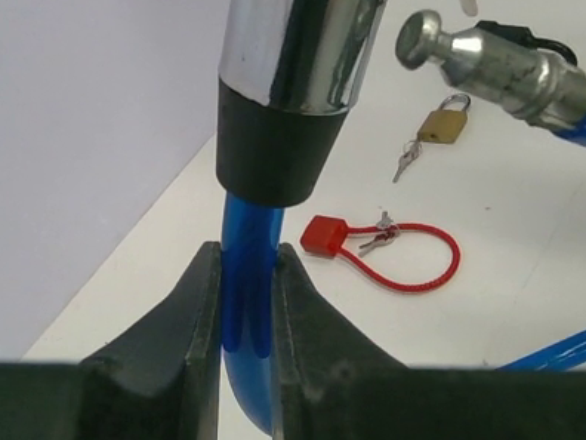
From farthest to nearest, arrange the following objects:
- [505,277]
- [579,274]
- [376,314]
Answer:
[376,314]
[505,277]
[579,274]

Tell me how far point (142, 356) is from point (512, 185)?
0.429 m

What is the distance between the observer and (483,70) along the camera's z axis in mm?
88

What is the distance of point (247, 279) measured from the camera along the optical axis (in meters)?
0.122

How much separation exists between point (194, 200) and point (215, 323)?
577 mm

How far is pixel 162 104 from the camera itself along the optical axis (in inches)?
27.00

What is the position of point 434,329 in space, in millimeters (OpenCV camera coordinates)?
(98, 76, 413)

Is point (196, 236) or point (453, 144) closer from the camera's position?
point (453, 144)

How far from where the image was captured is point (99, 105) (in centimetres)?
63.2

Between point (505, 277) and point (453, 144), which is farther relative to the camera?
point (453, 144)

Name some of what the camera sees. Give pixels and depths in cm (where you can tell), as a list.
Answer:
- red cable padlock (329, 237)
- small brass padlock (444, 123): 52.6 cm
- silver metal pin (480, 62): 8.7 cm

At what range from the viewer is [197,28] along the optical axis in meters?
0.694

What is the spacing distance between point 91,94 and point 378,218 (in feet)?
1.144

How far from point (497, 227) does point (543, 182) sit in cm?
5.0

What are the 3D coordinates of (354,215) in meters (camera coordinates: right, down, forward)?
(0.055, -0.005, 0.523)

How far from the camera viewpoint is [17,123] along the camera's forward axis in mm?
577

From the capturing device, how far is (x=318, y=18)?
8.5cm

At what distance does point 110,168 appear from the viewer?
25.98 inches
